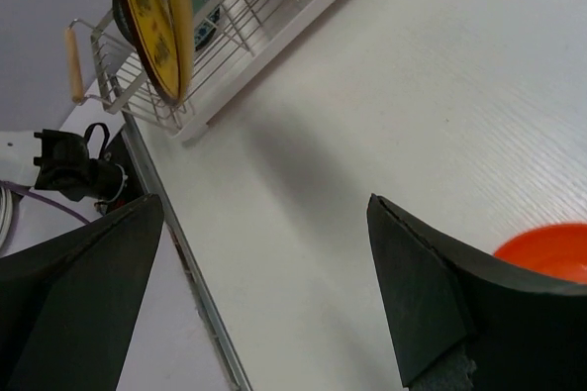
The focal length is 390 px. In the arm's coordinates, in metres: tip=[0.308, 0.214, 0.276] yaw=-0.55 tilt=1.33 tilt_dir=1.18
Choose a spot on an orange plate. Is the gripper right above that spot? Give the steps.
Orange plate: at (561, 251)
Going straight down, the gripper lands at: (433, 269)
Error right in the image ≈ 0.099 m
Error up in the image ≈ 0.005 m
Image right, in the arm's axes = (cos(yaw), sin(yaw)) = (cos(-0.55), sin(-0.55)) = (0.853, -0.523)
Image up, in the arm's axes = (-sin(yaw), cos(yaw)) = (0.523, 0.853)
Move = error right × image right + error up × image up = 0.099 × (0.853, -0.523) + 0.005 × (0.523, 0.853) = (0.087, -0.048) m
Goal = tip + move = (0.308, 0.214) + (0.087, -0.048) = (0.395, 0.166) m
Distance to move = √(0.087² + (-0.048)²) = 0.099 m
Lined up (within 0.02 m)? 0.099 ≥ 0.02, so no
